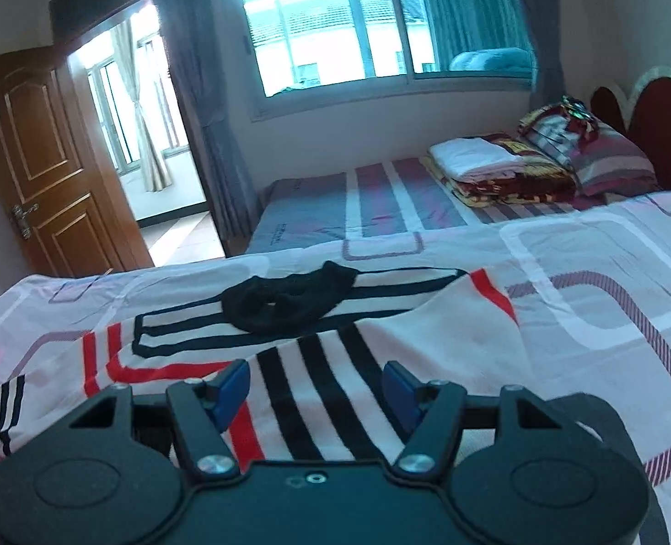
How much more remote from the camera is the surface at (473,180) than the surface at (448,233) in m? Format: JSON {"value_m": 0.69}
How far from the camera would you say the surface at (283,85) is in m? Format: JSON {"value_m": 1.71}
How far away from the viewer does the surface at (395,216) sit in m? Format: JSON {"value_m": 1.19}
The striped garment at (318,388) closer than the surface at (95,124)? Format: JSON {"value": true}
